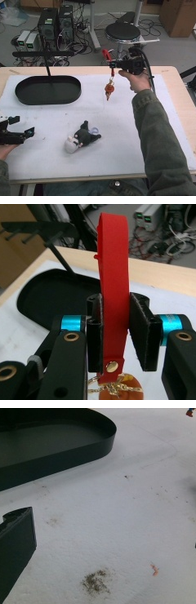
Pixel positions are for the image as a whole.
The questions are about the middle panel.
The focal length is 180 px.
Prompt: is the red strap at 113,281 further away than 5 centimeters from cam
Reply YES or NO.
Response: YES.

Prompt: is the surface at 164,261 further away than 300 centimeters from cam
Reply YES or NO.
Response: NO.

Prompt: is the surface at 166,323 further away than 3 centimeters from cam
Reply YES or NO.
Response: YES.

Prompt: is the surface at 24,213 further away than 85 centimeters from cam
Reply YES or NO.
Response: YES.

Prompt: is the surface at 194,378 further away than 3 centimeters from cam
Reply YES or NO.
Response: YES.

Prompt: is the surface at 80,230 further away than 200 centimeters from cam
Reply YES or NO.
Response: NO.

